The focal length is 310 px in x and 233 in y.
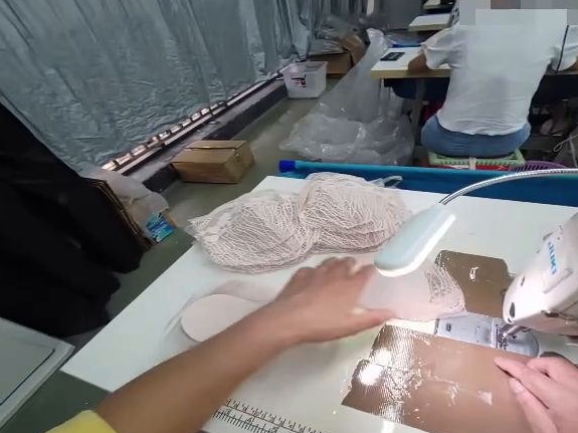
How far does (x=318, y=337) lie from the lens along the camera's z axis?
0.239 meters

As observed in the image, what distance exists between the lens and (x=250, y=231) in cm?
44.6

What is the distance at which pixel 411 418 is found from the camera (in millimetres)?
255

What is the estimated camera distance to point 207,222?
0.481 metres

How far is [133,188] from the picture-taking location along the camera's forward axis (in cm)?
153.7

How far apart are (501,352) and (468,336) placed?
3.6cm

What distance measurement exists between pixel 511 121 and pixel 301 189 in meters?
0.942

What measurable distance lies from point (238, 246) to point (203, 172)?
5.509 feet

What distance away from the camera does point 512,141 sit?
1.091 metres

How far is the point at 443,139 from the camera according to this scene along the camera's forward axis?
114.9 centimetres

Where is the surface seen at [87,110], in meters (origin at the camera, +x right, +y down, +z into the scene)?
(-0.967, -0.660, 1.670)

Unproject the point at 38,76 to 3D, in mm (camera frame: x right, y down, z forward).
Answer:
(-1019, -738, 1446)

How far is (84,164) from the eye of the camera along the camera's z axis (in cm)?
165.1

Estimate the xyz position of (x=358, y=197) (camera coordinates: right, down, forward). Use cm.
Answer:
(10.2, -3.4, 45.5)

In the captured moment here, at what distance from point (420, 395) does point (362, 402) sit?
2.27 inches

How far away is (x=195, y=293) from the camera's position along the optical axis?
0.393m
